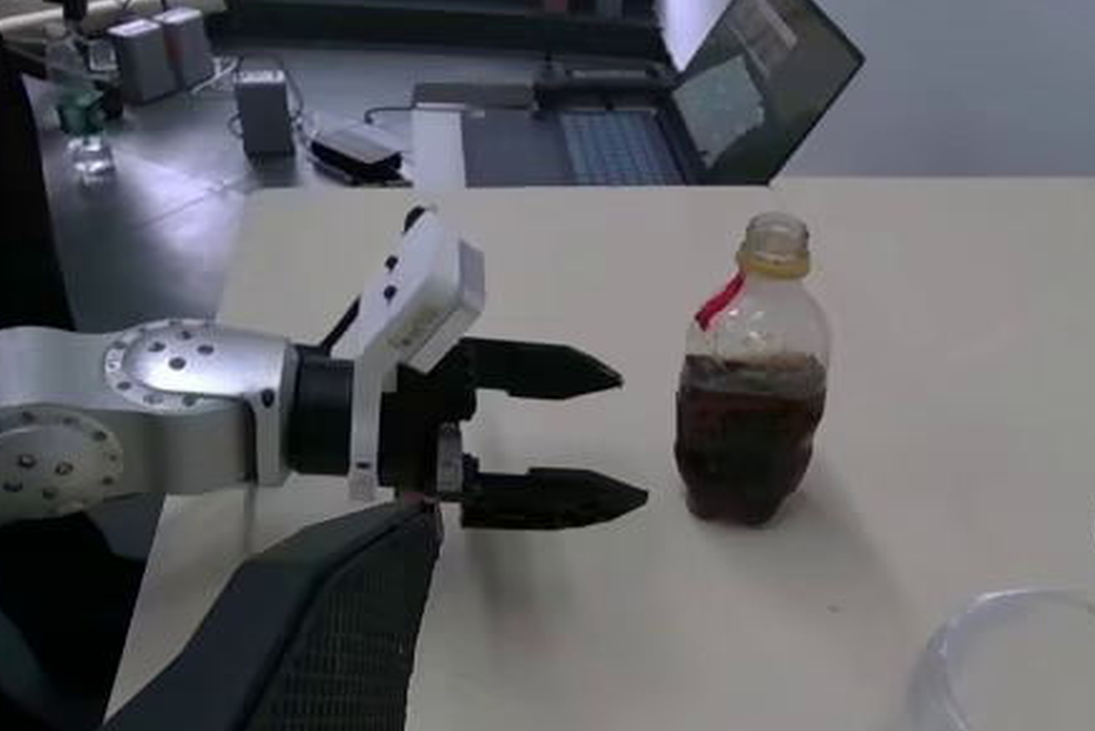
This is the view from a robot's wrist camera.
The dark brown drink at (744, 413): how wide? Give it in centimetres. about 6.2 cm
Give me the depth of the dark brown drink at (744, 413). Give it in centimetres. about 43.8 cm
